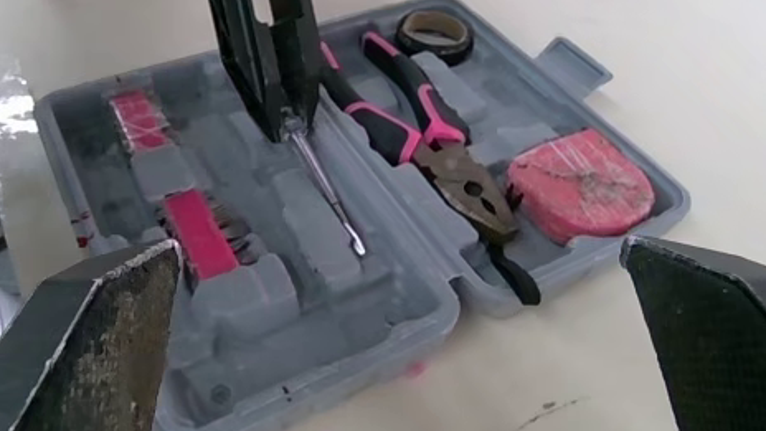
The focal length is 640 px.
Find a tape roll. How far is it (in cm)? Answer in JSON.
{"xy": [436, 32], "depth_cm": 37.6}
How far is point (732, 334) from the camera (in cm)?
7.5
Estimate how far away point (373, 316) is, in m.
0.24
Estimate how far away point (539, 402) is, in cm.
23.6
